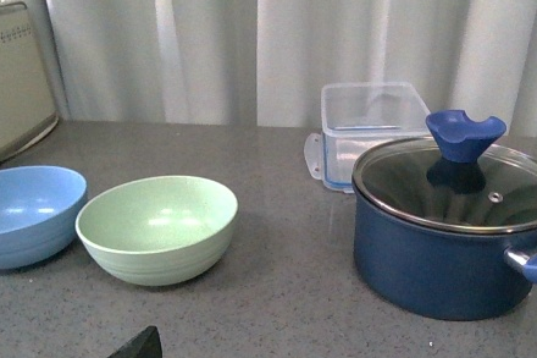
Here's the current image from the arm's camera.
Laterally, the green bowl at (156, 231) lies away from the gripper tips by 16.1 cm to the left.
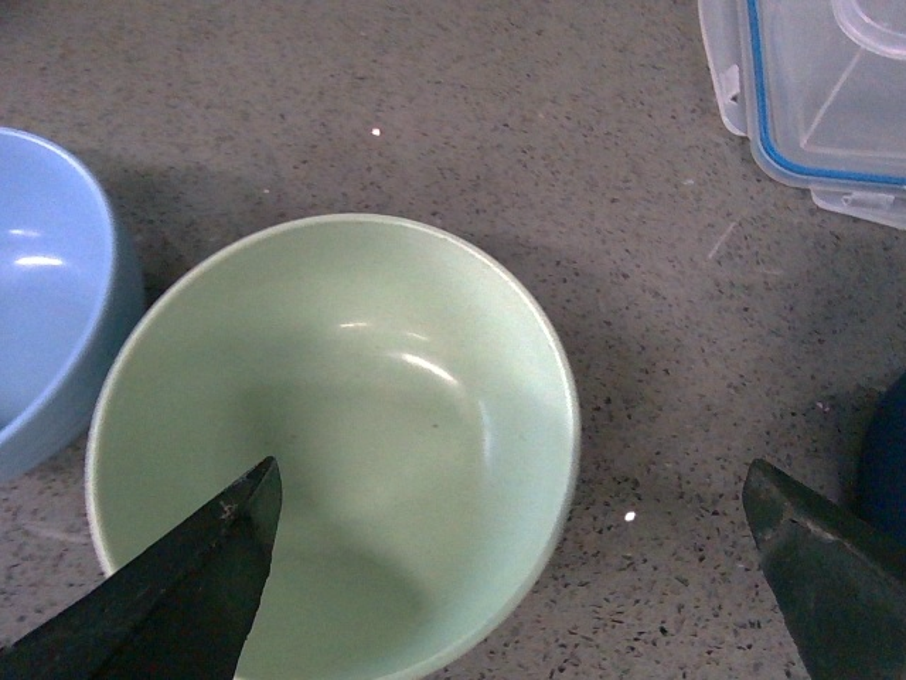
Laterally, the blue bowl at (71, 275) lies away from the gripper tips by 16.6 cm to the left.
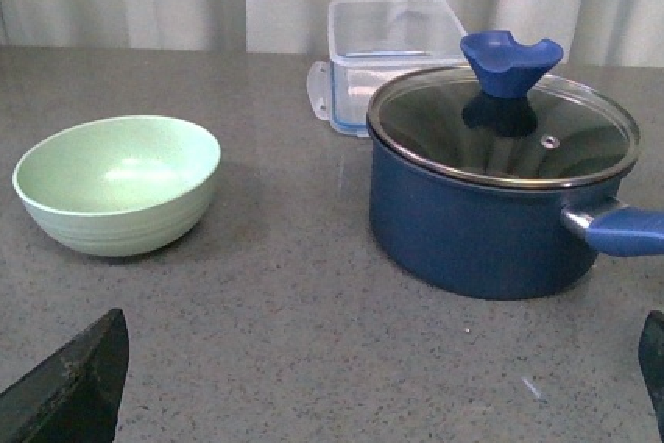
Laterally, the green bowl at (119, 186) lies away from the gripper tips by 16.4 cm to the left.
